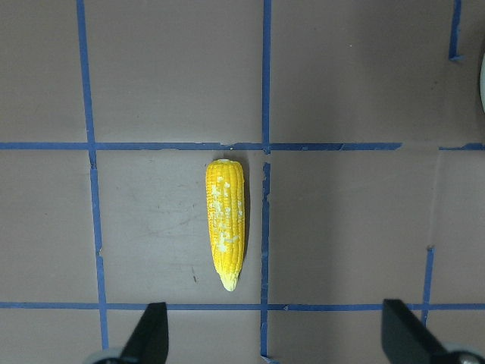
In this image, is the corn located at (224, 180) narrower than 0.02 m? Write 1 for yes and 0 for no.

0

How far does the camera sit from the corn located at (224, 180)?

roughly 44.7 cm

